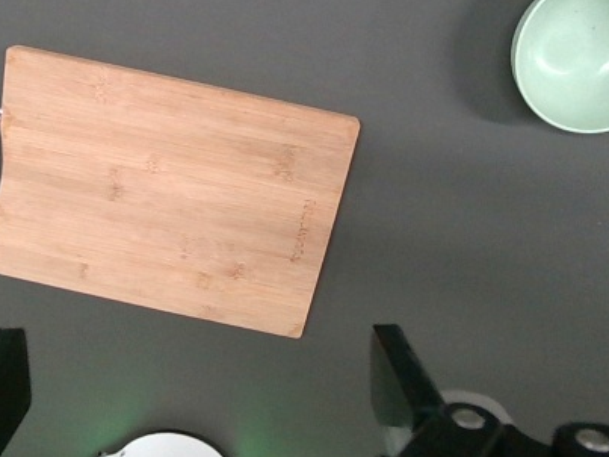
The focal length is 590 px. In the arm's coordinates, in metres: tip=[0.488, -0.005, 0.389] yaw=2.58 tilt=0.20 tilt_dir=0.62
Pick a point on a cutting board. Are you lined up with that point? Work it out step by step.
Cutting board: pixel (162, 192)
Spot straight below the gripper: (259, 97)
Error right in the image ≈ -0.094 m
Error up in the image ≈ -0.093 m
Image right, in the arm's axes = (cos(yaw), sin(yaw)) = (cos(2.58), sin(2.58)) = (-0.846, 0.533)
Image up, in the arm's axes = (-sin(yaw), cos(yaw)) = (-0.533, -0.846)
Move = error right · image right + error up · image up = -0.094 · (-0.846, 0.533) + (-0.093) · (-0.533, -0.846) = (0.129, 0.029) m
New position = tip + move = (0.488, -0.005) + (0.129, 0.029) = (0.617, 0.024) m
Distance to move = √(0.129² + 0.029²) = 0.132 m
Lined up (within 0.02 m)? 0.132 ≥ 0.02, so no
